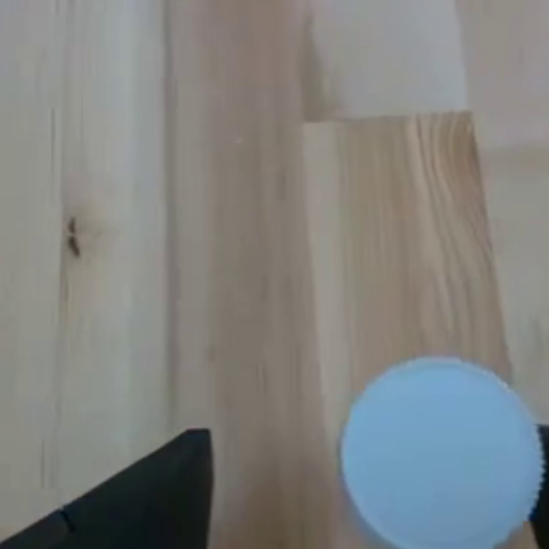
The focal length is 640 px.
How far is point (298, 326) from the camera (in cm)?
15.0
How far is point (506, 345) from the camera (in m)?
0.148
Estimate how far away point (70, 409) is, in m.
0.146
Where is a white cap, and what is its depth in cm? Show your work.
Position in the image: (440, 458)
Edges: (339, 459), (544, 459)
Size in the image = 544 - 339 = 205 px
Real size ≈ 2.6 cm
Distance = focal length · real size / size in the image = 640 · 2.6 / 205 = 8.1 cm
